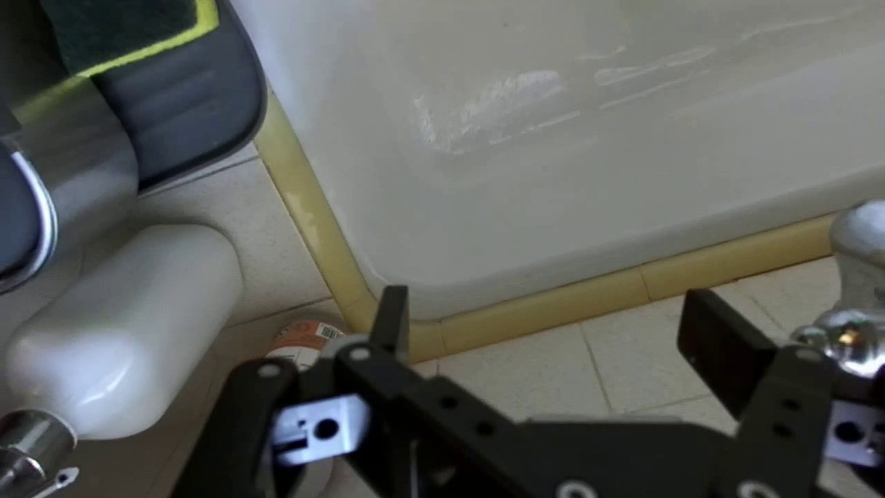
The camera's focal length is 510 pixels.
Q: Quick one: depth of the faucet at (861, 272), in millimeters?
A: 196 millimeters.
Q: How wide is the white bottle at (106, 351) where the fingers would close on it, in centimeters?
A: 8.1 centimeters.
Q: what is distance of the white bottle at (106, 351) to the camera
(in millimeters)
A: 236 millimeters.
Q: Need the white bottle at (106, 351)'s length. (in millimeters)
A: 137 millimeters.
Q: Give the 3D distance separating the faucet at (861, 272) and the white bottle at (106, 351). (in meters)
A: 0.323 meters.
